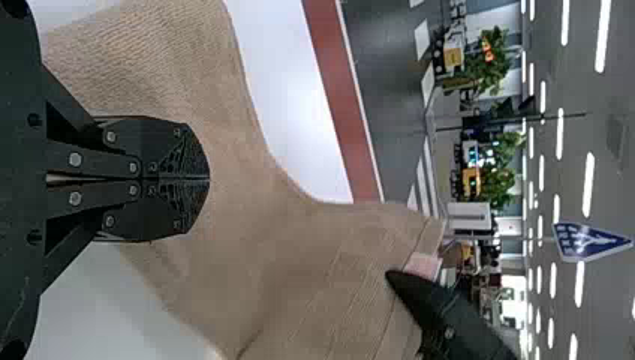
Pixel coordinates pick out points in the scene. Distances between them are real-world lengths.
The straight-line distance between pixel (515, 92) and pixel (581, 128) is 501 centimetres.
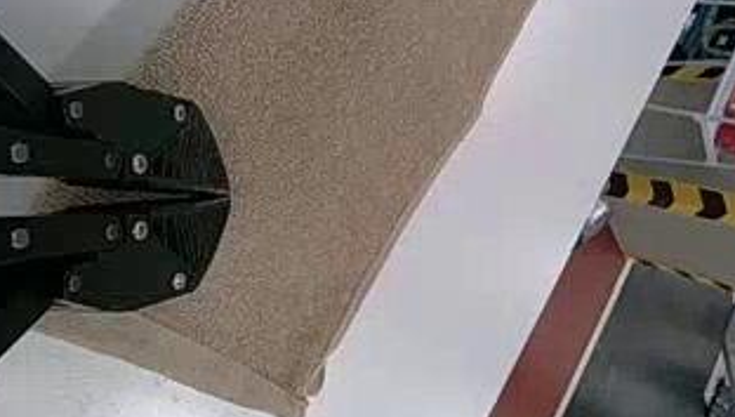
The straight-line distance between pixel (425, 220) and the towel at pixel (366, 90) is 10 centimetres.
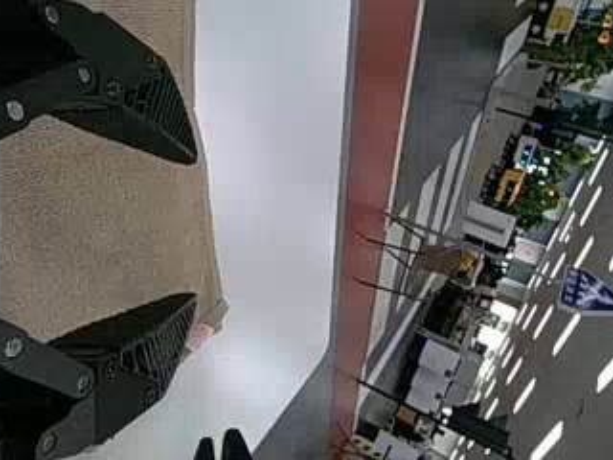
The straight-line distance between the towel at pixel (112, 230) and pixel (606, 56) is 948 centimetres.
